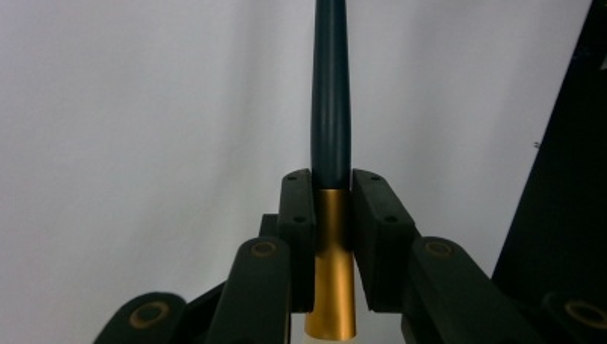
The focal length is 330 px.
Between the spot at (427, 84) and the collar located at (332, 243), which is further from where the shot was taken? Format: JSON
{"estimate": "spot at (427, 84)"}
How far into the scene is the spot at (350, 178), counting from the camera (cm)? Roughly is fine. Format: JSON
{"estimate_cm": 10}
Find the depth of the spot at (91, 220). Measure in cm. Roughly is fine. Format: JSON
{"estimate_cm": 14}
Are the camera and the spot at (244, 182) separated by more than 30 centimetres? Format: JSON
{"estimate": false}
